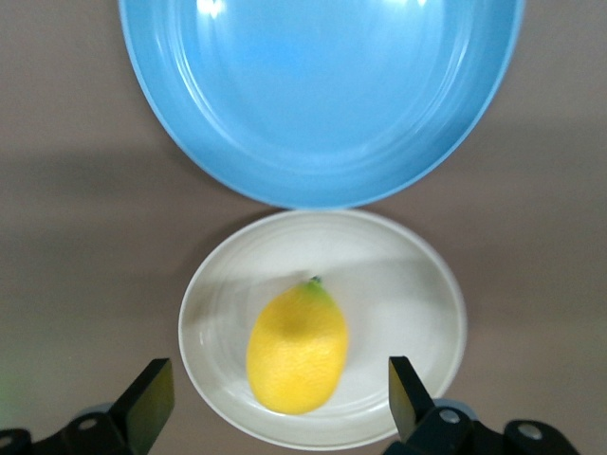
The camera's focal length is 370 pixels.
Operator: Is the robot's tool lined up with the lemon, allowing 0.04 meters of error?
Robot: Yes.
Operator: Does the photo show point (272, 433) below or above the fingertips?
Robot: Below.
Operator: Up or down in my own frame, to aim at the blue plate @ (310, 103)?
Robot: up
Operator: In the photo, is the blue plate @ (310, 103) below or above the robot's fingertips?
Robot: Above.
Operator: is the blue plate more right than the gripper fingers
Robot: Yes.
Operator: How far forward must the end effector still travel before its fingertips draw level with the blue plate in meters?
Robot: 0.071
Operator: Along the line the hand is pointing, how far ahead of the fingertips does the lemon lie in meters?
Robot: 0.058
